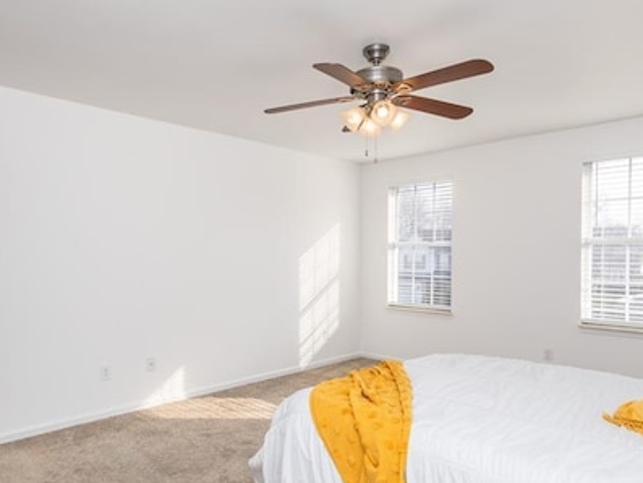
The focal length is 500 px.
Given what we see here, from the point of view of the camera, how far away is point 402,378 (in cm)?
253

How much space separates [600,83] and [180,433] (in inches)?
145

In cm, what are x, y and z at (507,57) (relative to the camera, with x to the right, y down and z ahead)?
(104, -104, 301)

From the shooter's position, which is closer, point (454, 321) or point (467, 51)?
point (467, 51)

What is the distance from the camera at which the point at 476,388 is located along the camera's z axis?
8.26 ft

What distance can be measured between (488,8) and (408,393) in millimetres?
1792

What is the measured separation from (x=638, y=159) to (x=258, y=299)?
3486 mm

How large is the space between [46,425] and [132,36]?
8.93 feet

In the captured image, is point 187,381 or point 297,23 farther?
point 187,381

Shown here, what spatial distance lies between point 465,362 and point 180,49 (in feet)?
7.97

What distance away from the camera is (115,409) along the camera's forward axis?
377 cm

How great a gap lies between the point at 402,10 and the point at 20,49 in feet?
6.78

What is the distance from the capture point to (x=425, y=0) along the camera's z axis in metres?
2.32

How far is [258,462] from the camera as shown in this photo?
2427 millimetres

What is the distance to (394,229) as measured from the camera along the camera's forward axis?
19.5 ft

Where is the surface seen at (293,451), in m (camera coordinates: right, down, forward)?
(-0.13, 0.94, 2.20)

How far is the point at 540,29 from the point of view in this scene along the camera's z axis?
2.68 m

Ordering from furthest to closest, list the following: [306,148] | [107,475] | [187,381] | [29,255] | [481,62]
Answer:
[306,148] > [187,381] > [29,255] > [107,475] > [481,62]

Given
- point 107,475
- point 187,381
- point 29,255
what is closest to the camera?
point 107,475

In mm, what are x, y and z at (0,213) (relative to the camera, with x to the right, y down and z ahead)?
(-2200, -194, 3213)

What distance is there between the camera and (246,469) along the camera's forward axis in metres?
2.86

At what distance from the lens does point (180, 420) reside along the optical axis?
12.1ft

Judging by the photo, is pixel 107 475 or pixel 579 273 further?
pixel 579 273
